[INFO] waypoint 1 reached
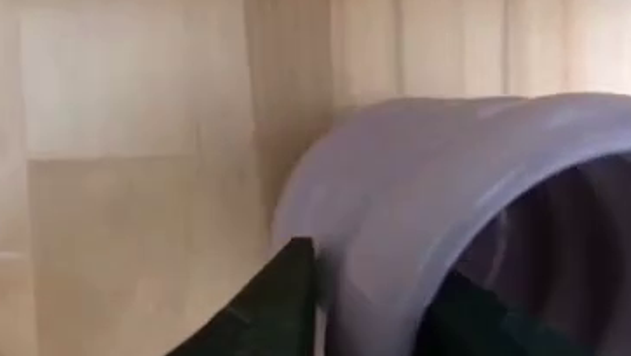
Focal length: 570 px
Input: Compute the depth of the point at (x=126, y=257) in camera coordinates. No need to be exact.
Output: It's roughly 17 cm from the lens.
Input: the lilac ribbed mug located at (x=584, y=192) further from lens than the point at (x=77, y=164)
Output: no
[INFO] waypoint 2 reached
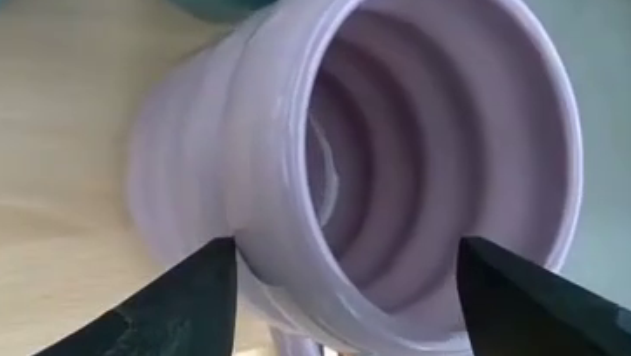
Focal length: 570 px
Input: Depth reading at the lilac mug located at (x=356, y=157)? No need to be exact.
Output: Approximately 18 cm.
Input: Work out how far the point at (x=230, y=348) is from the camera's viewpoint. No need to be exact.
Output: It's about 10 cm away.
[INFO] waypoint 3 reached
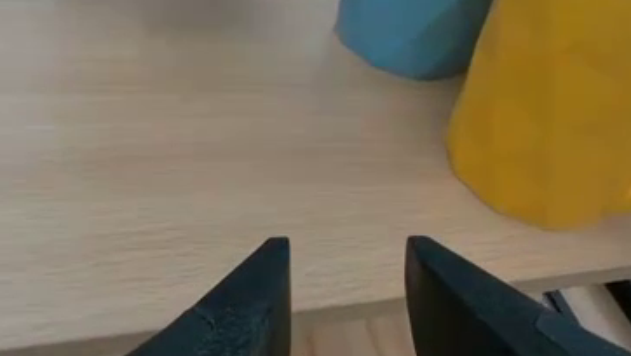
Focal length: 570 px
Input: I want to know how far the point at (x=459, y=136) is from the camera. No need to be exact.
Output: The point at (x=459, y=136) sits about 23 cm away.
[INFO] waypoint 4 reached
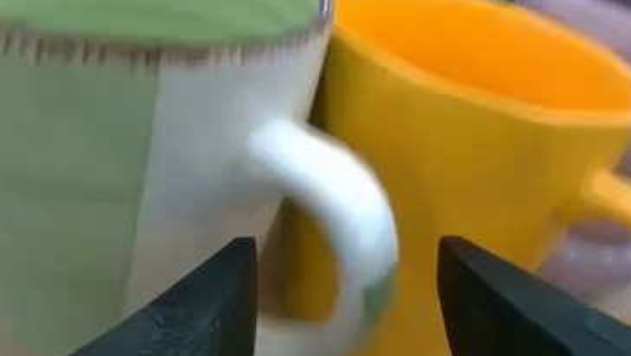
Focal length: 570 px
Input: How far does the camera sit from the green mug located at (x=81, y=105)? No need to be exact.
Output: Roughly 9 cm from the viewpoint.
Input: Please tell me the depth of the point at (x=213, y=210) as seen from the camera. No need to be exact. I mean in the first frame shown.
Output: I'd estimate 18 cm.
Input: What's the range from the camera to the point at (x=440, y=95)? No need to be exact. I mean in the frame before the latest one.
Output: It's 28 cm away.
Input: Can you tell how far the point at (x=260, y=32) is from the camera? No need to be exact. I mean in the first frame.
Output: It's about 17 cm away.
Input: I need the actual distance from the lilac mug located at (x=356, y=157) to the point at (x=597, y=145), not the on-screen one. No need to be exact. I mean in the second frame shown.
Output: Straight line: 190 cm.
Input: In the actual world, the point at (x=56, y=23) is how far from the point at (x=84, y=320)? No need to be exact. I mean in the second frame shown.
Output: About 9 cm, straight-line.
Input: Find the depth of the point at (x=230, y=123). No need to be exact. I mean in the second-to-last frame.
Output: It's roughly 23 cm from the lens.
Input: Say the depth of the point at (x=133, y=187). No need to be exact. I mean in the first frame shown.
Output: I'd estimate 17 cm.
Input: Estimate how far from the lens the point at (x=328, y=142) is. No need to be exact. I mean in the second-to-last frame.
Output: 24 cm, roughly.
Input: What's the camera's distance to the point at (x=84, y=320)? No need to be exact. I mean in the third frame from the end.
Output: Maybe 18 cm.
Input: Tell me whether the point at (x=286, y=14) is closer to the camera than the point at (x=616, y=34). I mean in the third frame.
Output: no
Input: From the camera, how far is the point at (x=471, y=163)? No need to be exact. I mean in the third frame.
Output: Its depth is about 23 cm.
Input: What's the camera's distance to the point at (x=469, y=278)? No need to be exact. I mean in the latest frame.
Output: 9 cm.
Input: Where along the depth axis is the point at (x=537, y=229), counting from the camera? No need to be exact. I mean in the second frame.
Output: 13 cm.
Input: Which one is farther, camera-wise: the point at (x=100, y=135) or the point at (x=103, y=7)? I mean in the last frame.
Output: the point at (x=103, y=7)
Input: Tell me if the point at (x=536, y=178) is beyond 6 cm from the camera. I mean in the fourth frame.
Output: yes
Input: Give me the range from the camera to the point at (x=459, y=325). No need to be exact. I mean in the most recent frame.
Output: Somewhere near 10 cm.
